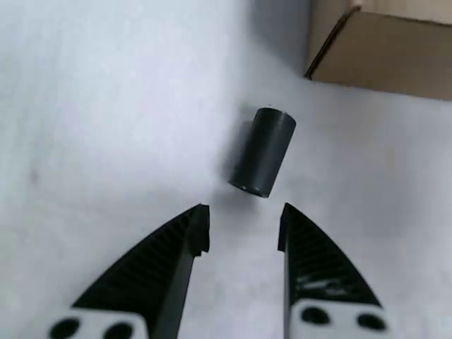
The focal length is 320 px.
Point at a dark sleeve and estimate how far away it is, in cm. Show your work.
Pixel: (263, 151)
Opposite edges: (248, 192), (279, 111)
Span in pixels = √((279 - 248)² + (192 - 111)²) = 87 px
True span ≈ 4.1 cm
Depth = focal length × true span / span in pixels = 320 × 4.1 / 87 = 15.1 cm
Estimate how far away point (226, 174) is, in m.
0.157
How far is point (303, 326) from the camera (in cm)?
7.3
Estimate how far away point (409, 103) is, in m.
0.166
